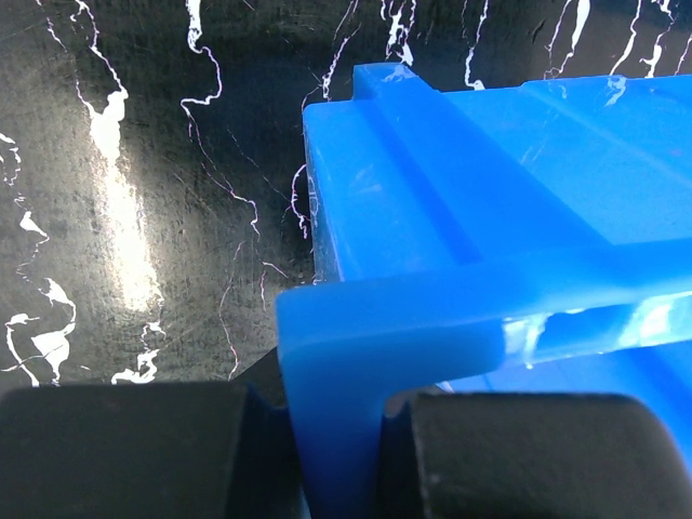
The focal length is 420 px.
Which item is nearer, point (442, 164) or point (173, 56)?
point (442, 164)

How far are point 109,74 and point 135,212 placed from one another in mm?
57

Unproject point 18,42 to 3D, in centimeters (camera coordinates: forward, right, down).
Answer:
(14.9, -11.7, -7.9)

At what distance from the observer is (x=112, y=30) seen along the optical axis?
0.157m

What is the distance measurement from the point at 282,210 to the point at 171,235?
0.054m

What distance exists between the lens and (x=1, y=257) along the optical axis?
0.577 ft

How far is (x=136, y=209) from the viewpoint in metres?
0.187

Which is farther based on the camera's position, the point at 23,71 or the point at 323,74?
the point at 323,74

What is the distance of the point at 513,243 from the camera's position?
0.234ft

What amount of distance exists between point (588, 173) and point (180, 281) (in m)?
0.181

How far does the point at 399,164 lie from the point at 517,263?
44mm

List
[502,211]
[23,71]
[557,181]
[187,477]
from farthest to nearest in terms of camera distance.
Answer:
1. [23,71]
2. [557,181]
3. [502,211]
4. [187,477]

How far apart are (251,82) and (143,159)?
0.057 m

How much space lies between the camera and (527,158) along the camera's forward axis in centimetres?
11.0

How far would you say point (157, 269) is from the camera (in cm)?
20.2

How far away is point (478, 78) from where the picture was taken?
0.720ft

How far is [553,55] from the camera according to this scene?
22.9cm

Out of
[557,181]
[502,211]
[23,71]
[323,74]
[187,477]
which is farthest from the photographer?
[323,74]

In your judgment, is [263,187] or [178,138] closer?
[178,138]

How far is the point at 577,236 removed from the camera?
0.072 meters

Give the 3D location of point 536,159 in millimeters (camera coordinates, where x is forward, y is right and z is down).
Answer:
(109, 49, -27)

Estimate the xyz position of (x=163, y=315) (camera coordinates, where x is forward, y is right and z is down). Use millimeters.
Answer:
(213, -93, 26)

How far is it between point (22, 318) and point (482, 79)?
9.95 inches
